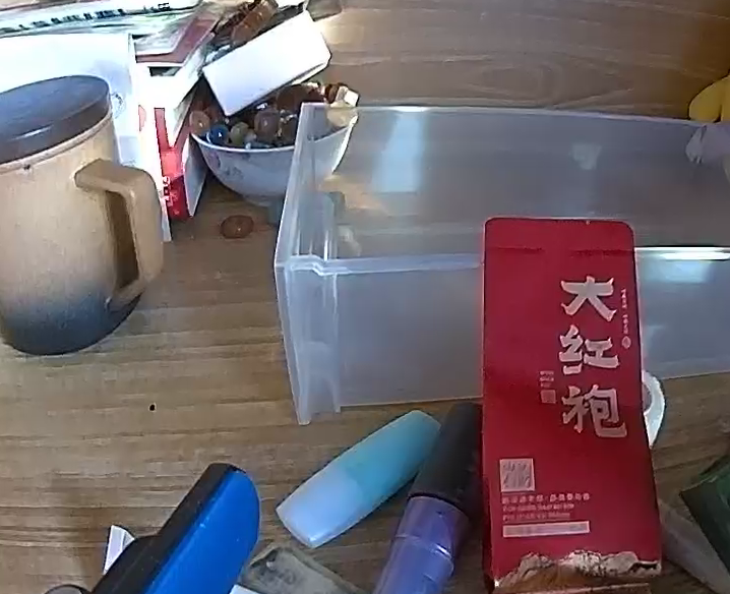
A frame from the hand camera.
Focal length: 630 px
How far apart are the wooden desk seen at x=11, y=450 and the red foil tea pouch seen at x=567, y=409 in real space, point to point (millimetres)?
232 millimeters

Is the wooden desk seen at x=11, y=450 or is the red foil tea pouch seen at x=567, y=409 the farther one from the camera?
The wooden desk

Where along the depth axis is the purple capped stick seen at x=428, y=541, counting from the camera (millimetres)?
183 millimeters

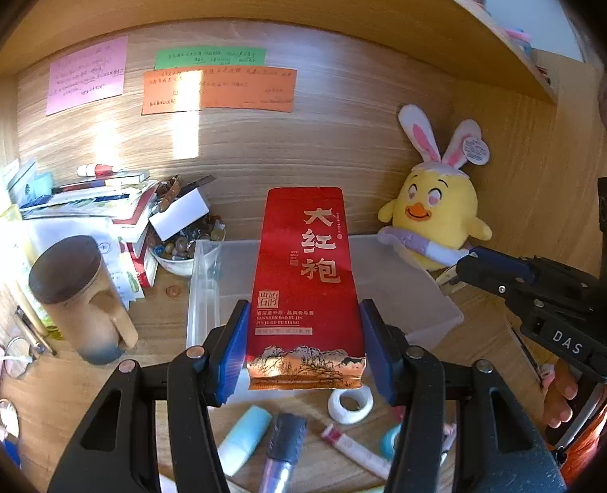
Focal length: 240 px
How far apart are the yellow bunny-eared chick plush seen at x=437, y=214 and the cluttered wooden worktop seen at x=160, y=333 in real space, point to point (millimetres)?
403 millimeters

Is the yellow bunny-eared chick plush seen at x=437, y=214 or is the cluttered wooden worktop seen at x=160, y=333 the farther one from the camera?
The yellow bunny-eared chick plush

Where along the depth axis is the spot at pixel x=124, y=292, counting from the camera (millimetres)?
239 millimeters

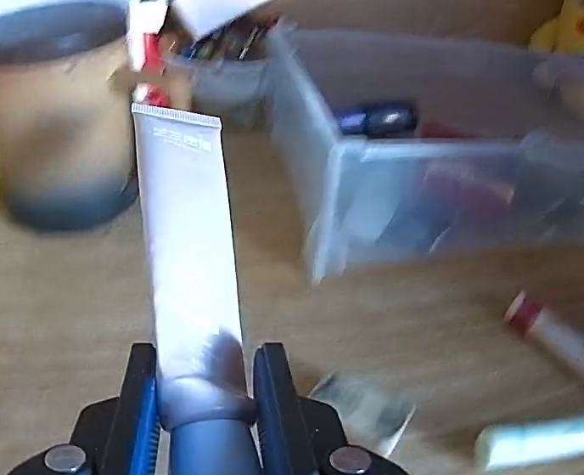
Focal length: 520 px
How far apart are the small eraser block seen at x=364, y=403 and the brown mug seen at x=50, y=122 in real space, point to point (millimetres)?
190 millimeters

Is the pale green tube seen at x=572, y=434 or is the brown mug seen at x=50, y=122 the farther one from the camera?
The brown mug

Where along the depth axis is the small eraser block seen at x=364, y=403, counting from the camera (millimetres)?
199 millimeters

